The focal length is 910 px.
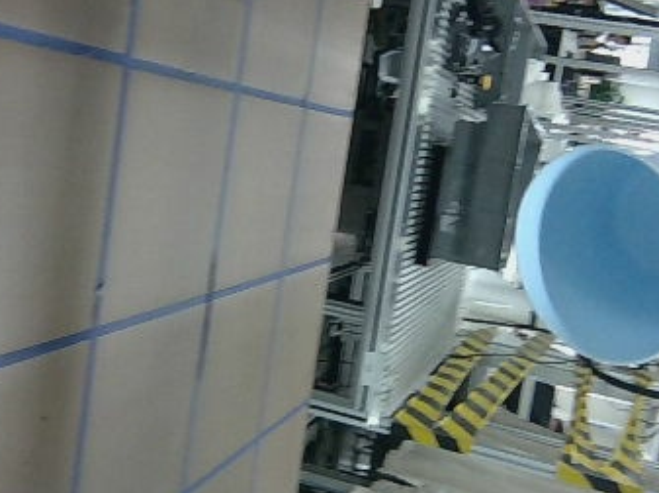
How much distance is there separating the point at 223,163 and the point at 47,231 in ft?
1.061

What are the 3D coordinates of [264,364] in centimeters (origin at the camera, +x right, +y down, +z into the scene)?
(-9.1, 16.7, 128.5)

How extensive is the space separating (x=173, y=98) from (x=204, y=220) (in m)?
0.168

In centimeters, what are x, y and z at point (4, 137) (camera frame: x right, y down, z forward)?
(-22.7, -7.6, 64.0)

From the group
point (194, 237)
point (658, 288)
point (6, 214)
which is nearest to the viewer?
point (658, 288)

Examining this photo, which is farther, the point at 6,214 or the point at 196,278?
the point at 196,278

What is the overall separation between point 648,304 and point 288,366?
101.2 centimetres

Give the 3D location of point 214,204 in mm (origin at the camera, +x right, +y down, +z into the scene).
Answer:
(-128, -47, 1008)

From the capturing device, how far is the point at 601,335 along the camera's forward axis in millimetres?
410

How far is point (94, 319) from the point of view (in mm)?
811

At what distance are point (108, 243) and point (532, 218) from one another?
483mm

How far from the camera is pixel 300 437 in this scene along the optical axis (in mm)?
1536

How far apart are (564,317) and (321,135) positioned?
934 millimetres

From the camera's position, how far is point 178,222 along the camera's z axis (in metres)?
0.930

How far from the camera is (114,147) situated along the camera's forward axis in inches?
30.69

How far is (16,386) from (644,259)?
0.500 metres

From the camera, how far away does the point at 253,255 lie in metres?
1.154

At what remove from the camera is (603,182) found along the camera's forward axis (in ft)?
1.376

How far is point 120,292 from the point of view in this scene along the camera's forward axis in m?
0.843

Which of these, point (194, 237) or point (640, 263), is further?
point (194, 237)

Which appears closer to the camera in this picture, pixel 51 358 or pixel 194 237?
pixel 51 358

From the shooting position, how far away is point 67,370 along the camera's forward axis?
786 millimetres

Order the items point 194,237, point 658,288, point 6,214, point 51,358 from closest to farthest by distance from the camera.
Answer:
point 658,288
point 6,214
point 51,358
point 194,237
